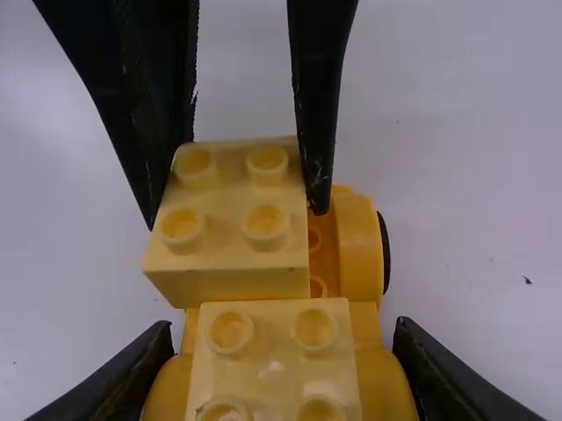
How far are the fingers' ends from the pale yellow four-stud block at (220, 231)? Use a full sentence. From the end effector fingertips to the pale yellow four-stud block at (220, 231) it is 4.2 centimeters.
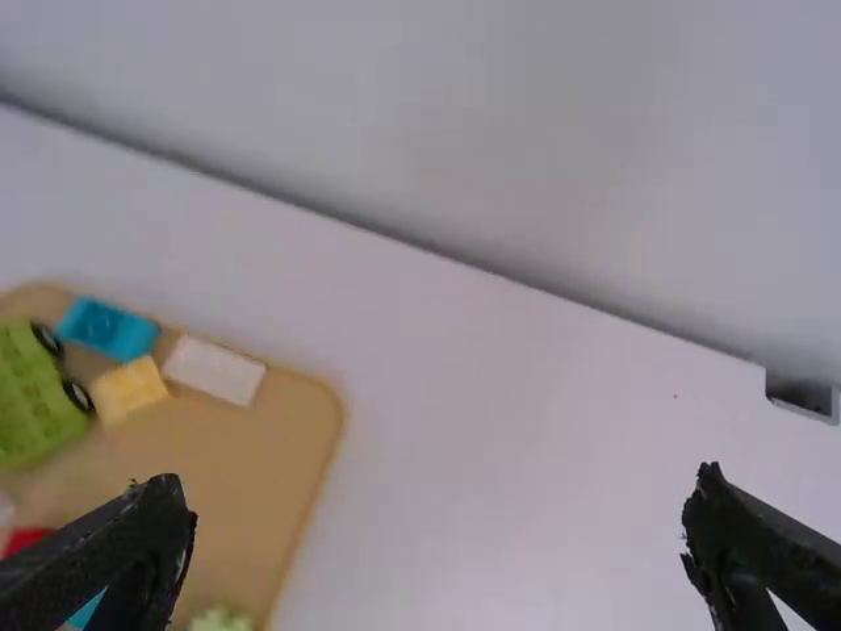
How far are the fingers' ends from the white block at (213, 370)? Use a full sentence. From the end effector fingertips to the white block at (213, 370) it is 30.8 centimeters.
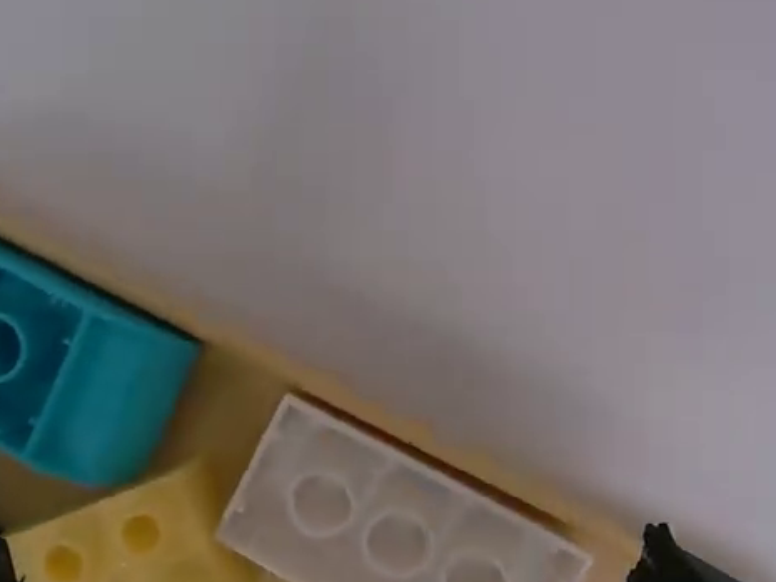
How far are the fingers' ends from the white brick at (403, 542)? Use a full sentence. From the end effector fingertips to the white brick at (403, 542) it is 3.3 centimeters.
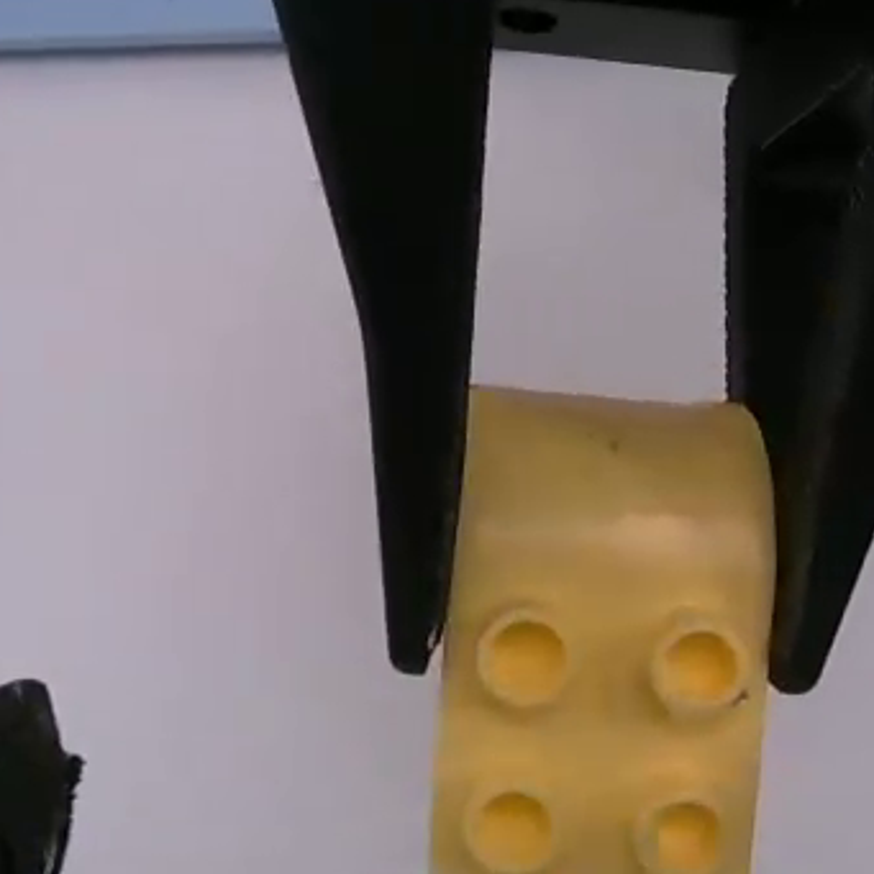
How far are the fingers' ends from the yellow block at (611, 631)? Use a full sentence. From the end effector fingertips to the yellow block at (611, 631) it is 1.4 centimeters.
